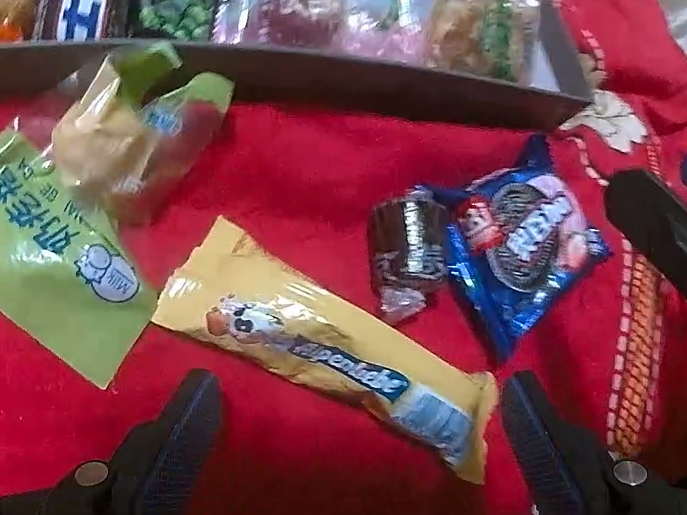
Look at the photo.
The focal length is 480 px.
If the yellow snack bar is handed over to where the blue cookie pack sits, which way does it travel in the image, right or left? right
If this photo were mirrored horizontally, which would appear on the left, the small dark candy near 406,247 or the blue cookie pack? the blue cookie pack
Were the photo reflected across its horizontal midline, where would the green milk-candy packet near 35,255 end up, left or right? left
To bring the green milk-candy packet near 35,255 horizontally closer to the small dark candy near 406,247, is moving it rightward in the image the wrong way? no
